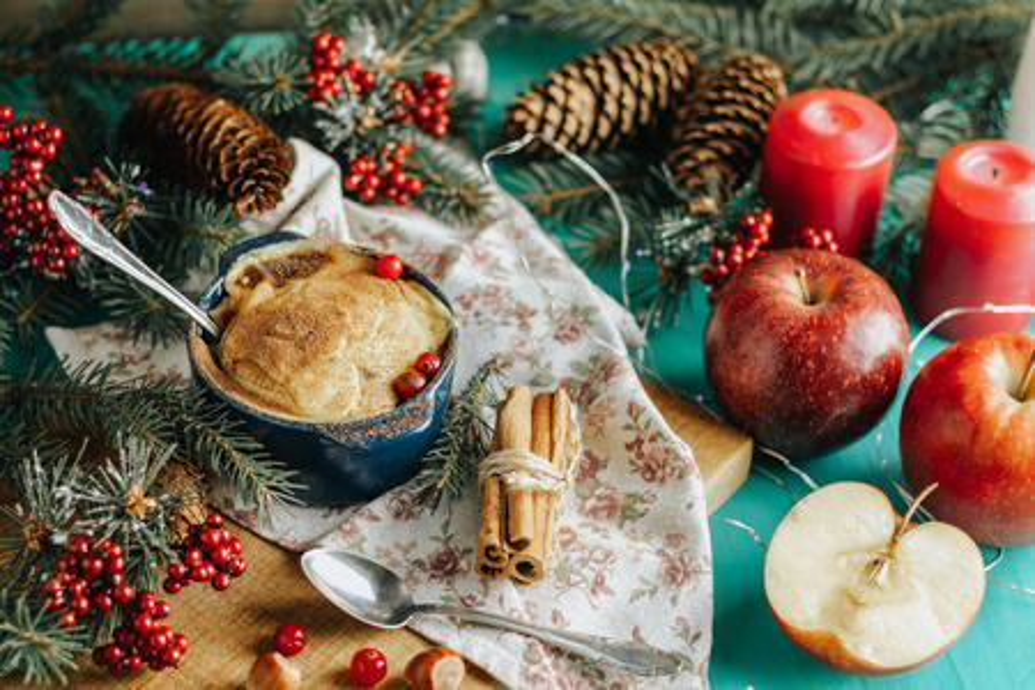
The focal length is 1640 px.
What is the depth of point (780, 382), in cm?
61.9
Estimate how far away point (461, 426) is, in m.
0.61
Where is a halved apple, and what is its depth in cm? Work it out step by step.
Pixel: (870, 583)
Edges: (769, 550), (976, 612)
Span in pixels = sqrt((976 - 769)**2 + (612 - 550)**2) = 216 px
Actual span ~ 7.6 cm
Distance from the camera = focal length * actual span / span in pixels = 1640 * 7.6 / 216 = 57.7 cm
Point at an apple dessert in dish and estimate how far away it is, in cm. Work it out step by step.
Pixel: (320, 332)
Edges: (212, 316), (447, 334)
Span in pixels = sqrt((447 - 212)**2 + (334 - 316)**2) = 236 px
Actual span ~ 8.6 cm
Distance from the camera = focal length * actual span / span in pixels = 1640 * 8.6 / 236 = 59.8 cm
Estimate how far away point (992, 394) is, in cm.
59.5
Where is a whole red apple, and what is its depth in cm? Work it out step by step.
Pixel: (806, 350)
Edges: (771, 447), (838, 256)
Span in pixels = sqrt((838 - 771)**2 + (447 - 256)**2) = 202 px
Actual span ~ 7.7 cm
Distance from the camera = focal length * actual span / span in pixels = 1640 * 7.7 / 202 = 62.5 cm
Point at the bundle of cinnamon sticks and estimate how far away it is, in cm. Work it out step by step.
Pixel: (525, 484)
Edges: (507, 576), (543, 394)
Span in pixels = sqrt((543 - 507)**2 + (576 - 394)**2) = 186 px
Actual span ~ 6.6 cm
Distance from the camera = focal length * actual span / span in pixels = 1640 * 6.6 / 186 = 58.2 cm
